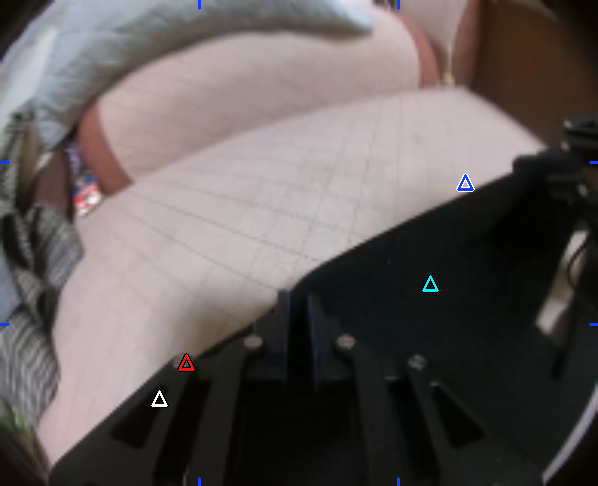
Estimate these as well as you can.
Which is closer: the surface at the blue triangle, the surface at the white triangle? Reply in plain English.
The surface at the white triangle is closer to the camera.
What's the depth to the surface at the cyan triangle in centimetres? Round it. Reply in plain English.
It's 14 centimetres away.
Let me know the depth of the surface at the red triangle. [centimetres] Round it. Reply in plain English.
7 centimetres from the camera.
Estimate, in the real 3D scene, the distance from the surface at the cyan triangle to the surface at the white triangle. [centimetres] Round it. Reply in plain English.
roughly 16 centimetres
